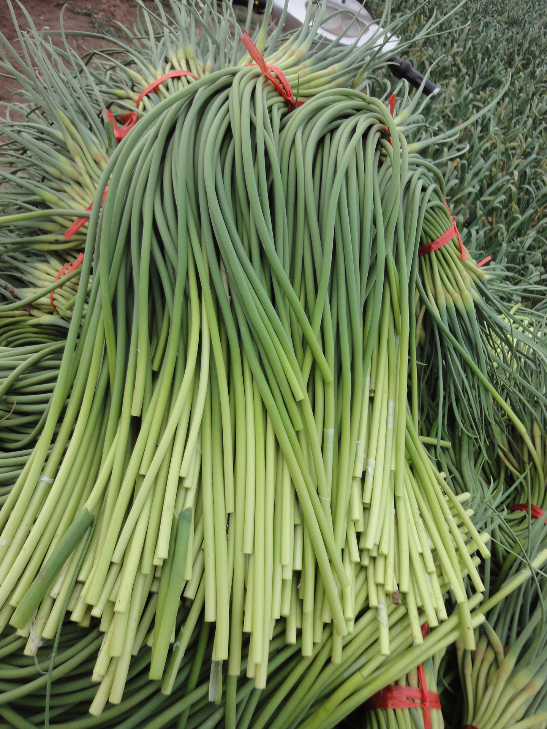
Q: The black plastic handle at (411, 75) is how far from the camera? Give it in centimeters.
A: 82.2 centimeters
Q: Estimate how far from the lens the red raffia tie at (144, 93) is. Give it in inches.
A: 25.5 inches
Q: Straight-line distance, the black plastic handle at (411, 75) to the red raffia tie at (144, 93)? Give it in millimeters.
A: 434 millimeters
